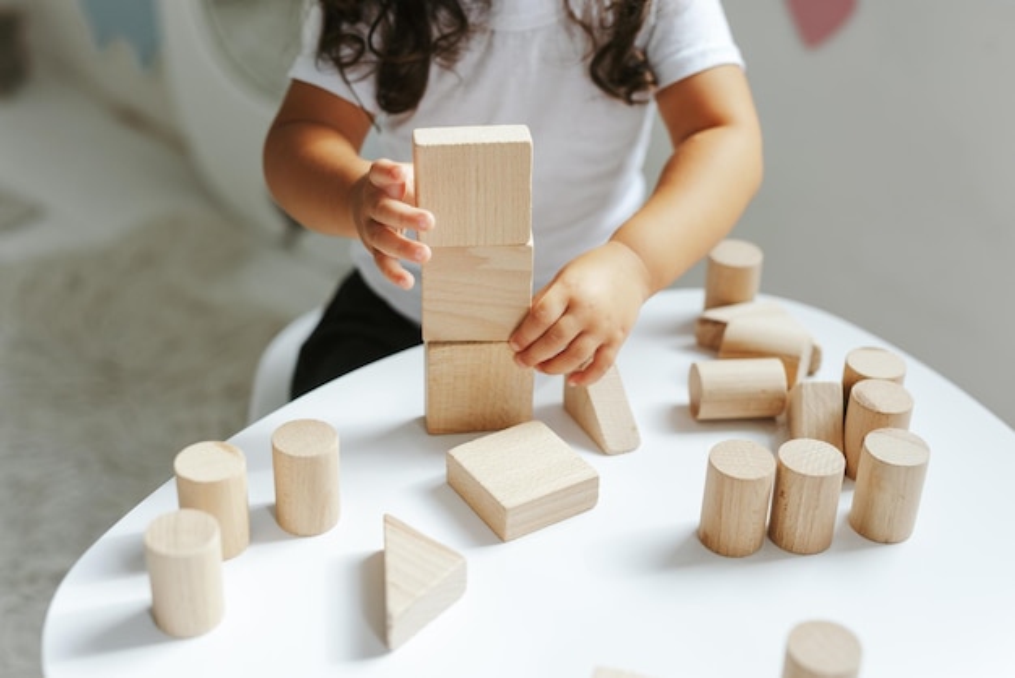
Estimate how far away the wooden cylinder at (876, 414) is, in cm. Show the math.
Opposite edges: (871, 379), (854, 478)
True size: about 5.5 cm
Size in the image = sqrt((871 - 854)^2 + (478 - 379)^2) = 100 px
Focal length: about 1280 px
Distance = focal length * true size / size in the image = 1280 * 5.5 / 100 = 70.4 cm
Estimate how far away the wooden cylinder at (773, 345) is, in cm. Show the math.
Opposite edges: (726, 324), (810, 362)
True size: about 5.6 cm
Size in the image = sqrt((810 - 726)^2 + (362 - 324)^2) = 92 px
Distance = focal length * true size / size in the image = 1280 * 5.6 / 92 = 77.9 cm
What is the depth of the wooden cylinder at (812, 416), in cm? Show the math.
Opposite edges: (838, 382), (838, 450)
True size: about 3.8 cm
Size in the image = 450 - 382 = 68 px
Distance = focal length * true size / size in the image = 1280 * 3.8 / 68 = 71.5 cm
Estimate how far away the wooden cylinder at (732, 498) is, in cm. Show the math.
Opposite edges: (744, 439), (727, 557)
True size: about 6.0 cm
Size in the image = sqrt((744 - 727)^2 + (557 - 439)^2) = 119 px
Distance = focal length * true size / size in the image = 1280 * 6.0 / 119 = 64.5 cm
